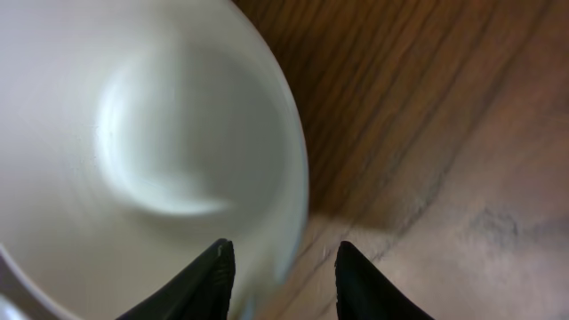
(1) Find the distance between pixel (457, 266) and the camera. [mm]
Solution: Estimated at 110 millimeters.
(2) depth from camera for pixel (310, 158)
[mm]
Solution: Looks like 117 millimeters.
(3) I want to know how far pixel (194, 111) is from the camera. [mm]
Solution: Somewhere near 126 millimeters.
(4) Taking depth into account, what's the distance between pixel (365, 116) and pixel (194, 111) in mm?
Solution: Just about 72 millimeters.
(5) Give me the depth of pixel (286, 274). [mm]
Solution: The depth is 129 millimeters.
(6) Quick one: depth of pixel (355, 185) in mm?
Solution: Close to 115 millimeters.
